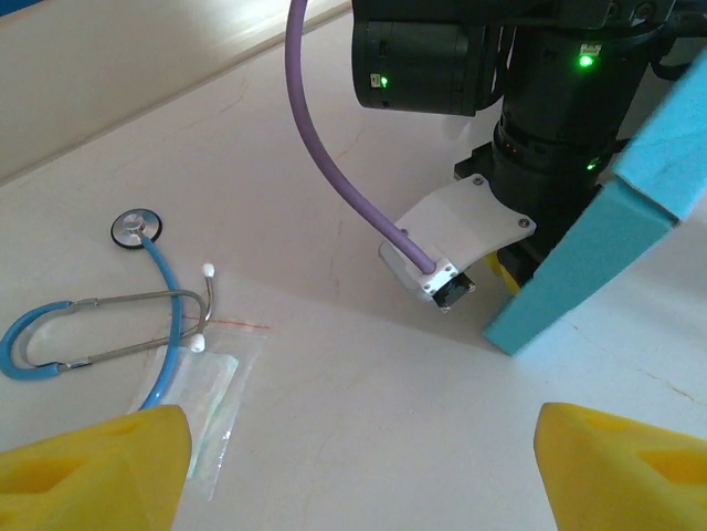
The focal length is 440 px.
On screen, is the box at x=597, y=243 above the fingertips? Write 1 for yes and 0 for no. 1.
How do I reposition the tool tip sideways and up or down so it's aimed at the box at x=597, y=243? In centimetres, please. 10 cm right and 0 cm up, roughly.
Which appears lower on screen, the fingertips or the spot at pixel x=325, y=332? In the image, the fingertips appear lower than the spot at pixel x=325, y=332.
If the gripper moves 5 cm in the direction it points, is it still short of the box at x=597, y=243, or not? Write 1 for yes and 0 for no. 1
